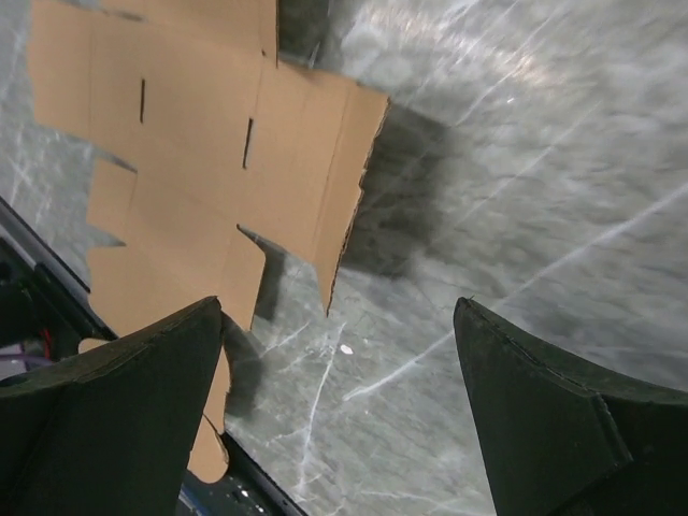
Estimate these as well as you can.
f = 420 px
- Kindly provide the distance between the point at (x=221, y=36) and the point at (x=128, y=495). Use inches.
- In the real scene, the point at (x=221, y=36) and the point at (x=128, y=495) are separated by 9.5 in, point to point.
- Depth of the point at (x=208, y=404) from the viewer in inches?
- The distance from the camera to the point at (x=208, y=404) is 12.0 in.
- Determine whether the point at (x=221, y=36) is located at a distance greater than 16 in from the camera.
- No
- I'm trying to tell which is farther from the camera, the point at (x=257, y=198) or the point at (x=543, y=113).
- Seen from the camera, of the point at (x=257, y=198) and the point at (x=543, y=113) the further one is the point at (x=257, y=198).
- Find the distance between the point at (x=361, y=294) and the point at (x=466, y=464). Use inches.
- In the real scene, the point at (x=361, y=294) and the point at (x=466, y=464) are separated by 4.0 in, point to point.
